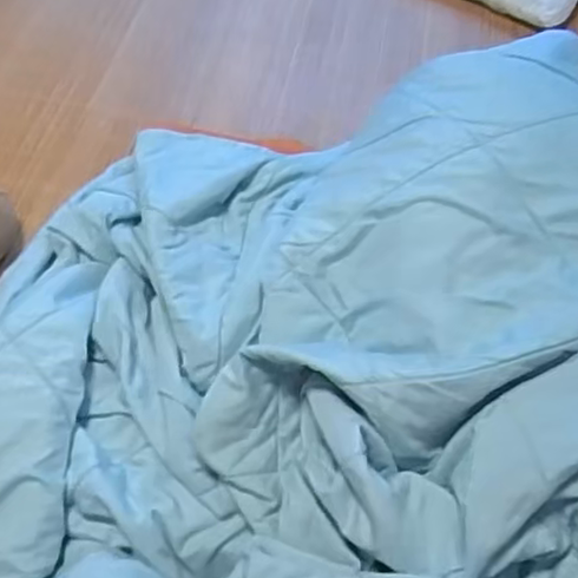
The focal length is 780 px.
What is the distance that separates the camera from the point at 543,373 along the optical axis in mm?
679

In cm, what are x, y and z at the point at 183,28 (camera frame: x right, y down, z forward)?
(-15.9, -39.1, 114.3)

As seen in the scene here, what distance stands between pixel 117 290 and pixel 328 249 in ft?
0.74

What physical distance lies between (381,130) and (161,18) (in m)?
0.47

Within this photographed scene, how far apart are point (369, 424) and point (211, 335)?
0.20m

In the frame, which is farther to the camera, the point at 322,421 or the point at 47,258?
the point at 47,258

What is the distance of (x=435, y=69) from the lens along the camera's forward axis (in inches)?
35.21

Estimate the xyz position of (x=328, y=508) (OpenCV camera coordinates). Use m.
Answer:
(0.033, 0.183, 0.671)

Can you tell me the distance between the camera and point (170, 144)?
3.060 feet

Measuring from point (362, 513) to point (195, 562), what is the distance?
0.19 meters

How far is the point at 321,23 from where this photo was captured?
3.849 ft

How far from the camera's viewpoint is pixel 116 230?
2.785 ft

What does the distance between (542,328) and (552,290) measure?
0.168 ft

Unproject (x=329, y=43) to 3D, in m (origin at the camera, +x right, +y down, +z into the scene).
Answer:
(0.061, -0.369, 1.145)

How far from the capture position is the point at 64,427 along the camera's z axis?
0.74m

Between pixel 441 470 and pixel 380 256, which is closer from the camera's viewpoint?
pixel 441 470

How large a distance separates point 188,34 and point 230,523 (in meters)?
0.72

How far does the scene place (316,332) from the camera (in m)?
0.79

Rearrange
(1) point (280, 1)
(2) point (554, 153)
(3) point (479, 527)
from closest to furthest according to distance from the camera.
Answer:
1. (3) point (479, 527)
2. (2) point (554, 153)
3. (1) point (280, 1)

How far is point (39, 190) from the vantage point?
0.95 m

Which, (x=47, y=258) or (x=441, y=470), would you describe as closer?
(x=441, y=470)

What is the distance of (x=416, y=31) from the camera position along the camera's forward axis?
119.1 centimetres

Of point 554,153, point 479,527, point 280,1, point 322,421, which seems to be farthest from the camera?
point 280,1
